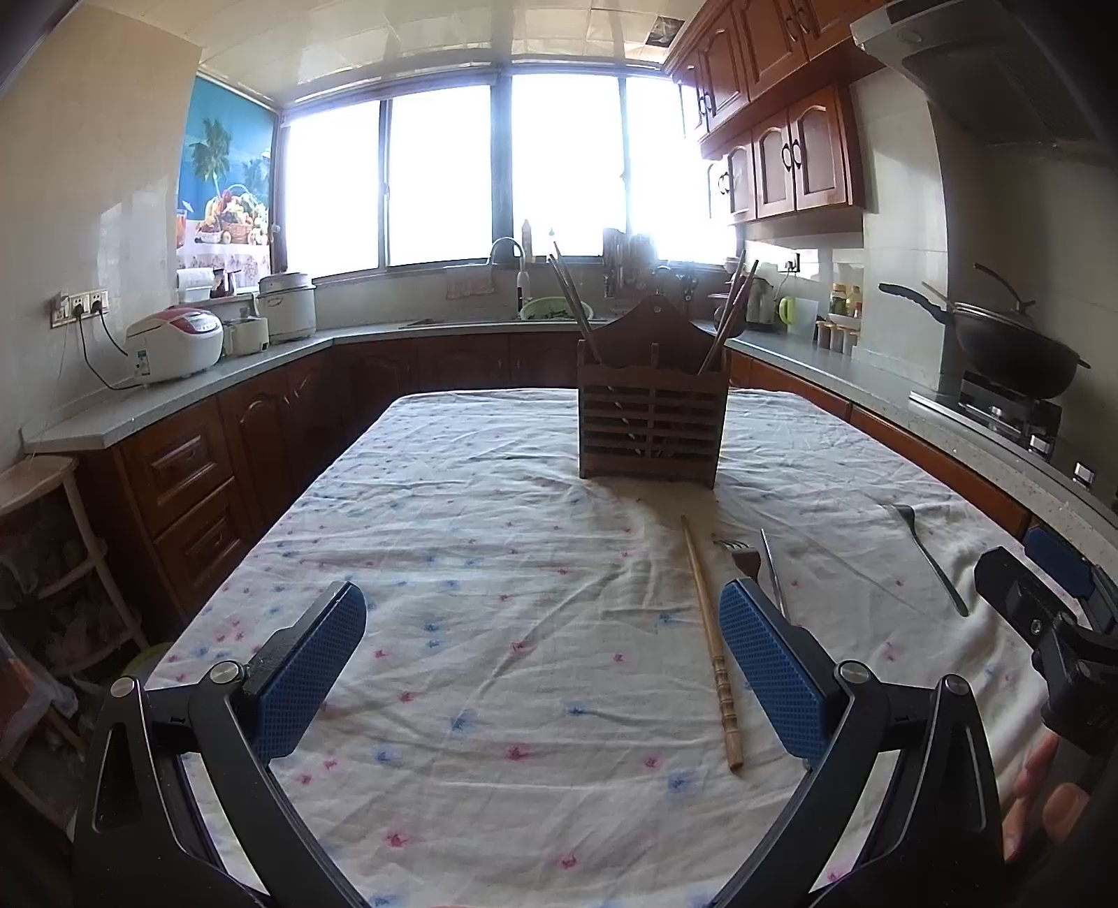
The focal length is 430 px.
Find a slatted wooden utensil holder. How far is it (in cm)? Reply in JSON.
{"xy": [654, 420], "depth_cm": 40.4}
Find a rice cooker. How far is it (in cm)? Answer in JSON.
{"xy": [285, 301], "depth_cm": 148.5}
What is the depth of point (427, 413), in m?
0.667
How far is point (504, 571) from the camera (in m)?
0.297
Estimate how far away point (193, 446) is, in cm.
80.2
